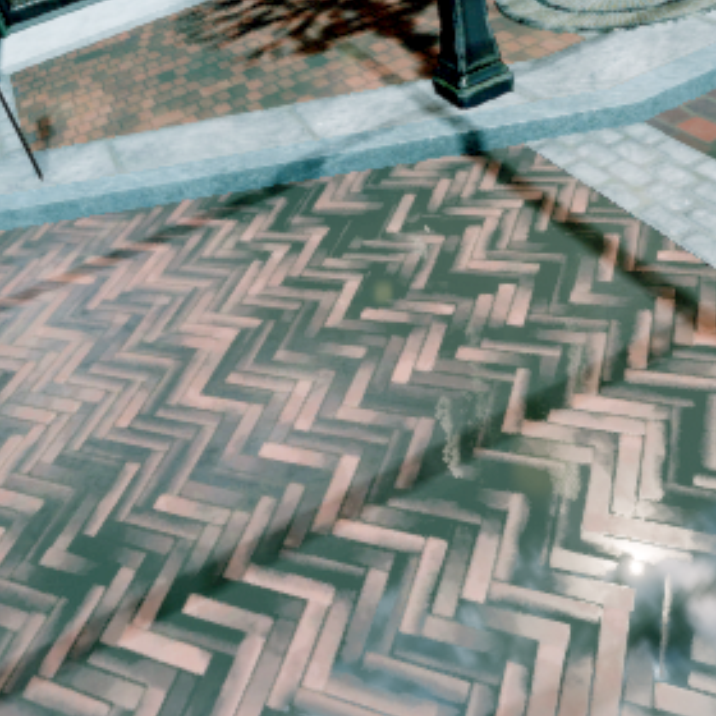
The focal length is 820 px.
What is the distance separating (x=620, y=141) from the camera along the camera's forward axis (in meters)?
4.55

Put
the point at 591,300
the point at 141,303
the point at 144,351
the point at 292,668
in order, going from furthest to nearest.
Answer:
the point at 141,303
the point at 144,351
the point at 591,300
the point at 292,668

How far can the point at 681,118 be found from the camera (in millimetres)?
4594

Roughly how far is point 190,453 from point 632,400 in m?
1.82

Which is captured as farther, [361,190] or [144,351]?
[361,190]

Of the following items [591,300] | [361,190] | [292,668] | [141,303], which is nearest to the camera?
[292,668]

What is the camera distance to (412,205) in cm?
455

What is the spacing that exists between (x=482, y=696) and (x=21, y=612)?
5.61ft

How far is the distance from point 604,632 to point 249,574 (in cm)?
121

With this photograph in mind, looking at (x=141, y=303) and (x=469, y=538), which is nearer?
(x=469, y=538)

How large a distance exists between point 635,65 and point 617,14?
30.5 inches

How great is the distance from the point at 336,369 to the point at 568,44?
3037mm

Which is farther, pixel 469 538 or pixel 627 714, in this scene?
pixel 469 538

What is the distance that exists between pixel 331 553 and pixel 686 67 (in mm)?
3520

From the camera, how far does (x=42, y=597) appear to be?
10.6 ft

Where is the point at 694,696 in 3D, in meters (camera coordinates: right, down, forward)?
(0.94, 0.92, 2.57)

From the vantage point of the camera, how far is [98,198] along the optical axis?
5.12 metres

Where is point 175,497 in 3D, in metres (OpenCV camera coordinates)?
(-0.75, 0.54, 3.44)

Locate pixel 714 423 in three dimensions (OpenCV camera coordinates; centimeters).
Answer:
(130, 21, 317)

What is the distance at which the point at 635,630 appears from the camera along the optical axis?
2722 millimetres

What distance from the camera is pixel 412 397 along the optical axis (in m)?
3.55

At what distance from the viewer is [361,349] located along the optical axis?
3820 mm

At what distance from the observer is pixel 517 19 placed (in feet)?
18.6
